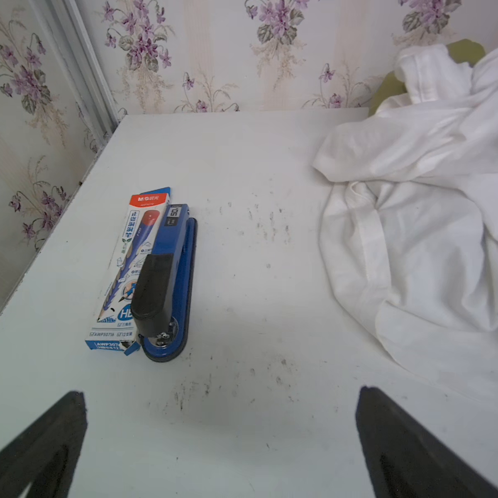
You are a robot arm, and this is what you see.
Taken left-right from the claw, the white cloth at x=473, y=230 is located 19.1 cm right.
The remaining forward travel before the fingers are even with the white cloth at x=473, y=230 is 12.9 cm.
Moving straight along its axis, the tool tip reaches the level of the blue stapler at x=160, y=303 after 11.4 cm.
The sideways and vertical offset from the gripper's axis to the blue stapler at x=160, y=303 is 4.6 cm left and 4.7 cm down.
